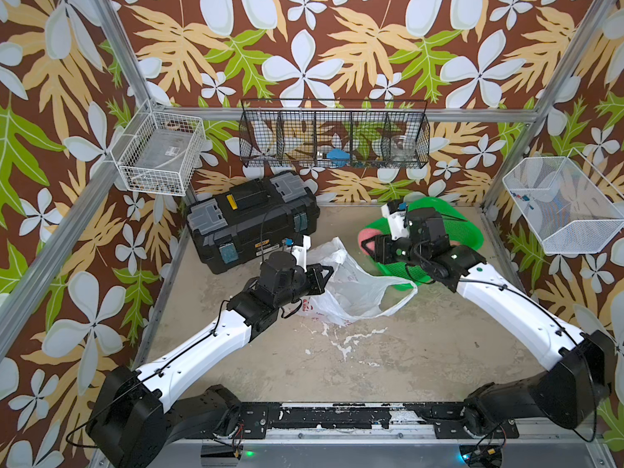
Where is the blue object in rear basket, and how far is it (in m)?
(338, 157), 0.961 m
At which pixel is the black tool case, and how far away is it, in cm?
(228, 230), 92.0 cm
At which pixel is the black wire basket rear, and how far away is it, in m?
(288, 133), 0.999 m
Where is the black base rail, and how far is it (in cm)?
(444, 420), 75.7 cm
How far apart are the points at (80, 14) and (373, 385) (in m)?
1.135
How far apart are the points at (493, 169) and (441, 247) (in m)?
0.714
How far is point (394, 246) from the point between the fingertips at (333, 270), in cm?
17.2
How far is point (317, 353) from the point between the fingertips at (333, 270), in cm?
26.5
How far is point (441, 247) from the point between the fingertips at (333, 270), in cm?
27.6
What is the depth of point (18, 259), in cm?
53.7
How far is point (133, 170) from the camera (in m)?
0.758
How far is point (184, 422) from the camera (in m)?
0.523
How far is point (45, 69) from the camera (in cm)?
59.6
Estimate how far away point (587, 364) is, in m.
0.461
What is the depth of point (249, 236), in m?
0.949
